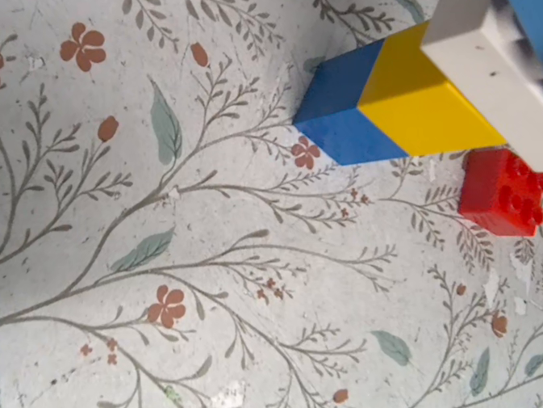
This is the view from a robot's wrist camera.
what is distance between the spot at pixel 133,123 and the spot at pixel 332,127
Answer in mm.
80 mm
The spot at pixel 238,222 and the spot at pixel 420,282: distance, in mm?
105 mm
does the spot at pixel 332,127 sit further than 400 mm away from the lens
No
How far does the camera sit from the spot at pixel 249,294, in mm?
226 mm
